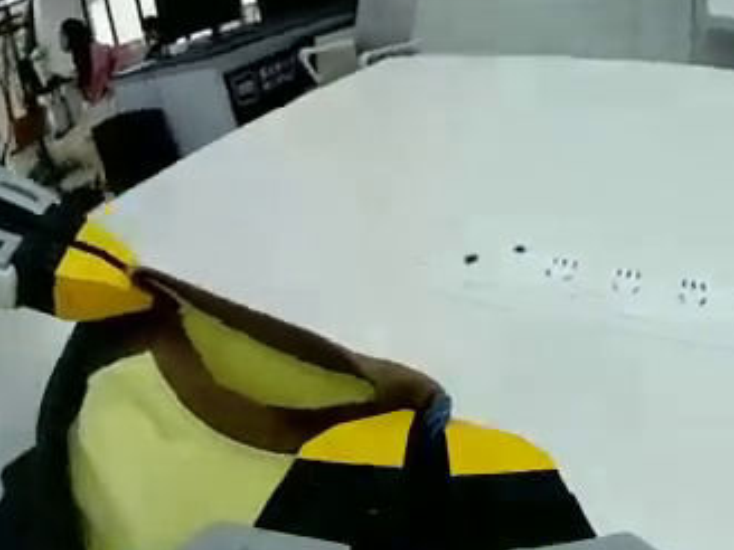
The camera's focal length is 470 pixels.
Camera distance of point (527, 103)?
Roughly 53.9 cm.
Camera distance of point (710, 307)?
Roughly 21.6 cm.
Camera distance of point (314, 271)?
Roughly 33.3 cm.
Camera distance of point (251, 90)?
Roughly 197.5 cm.
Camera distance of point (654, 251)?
Roughly 26.7 cm.
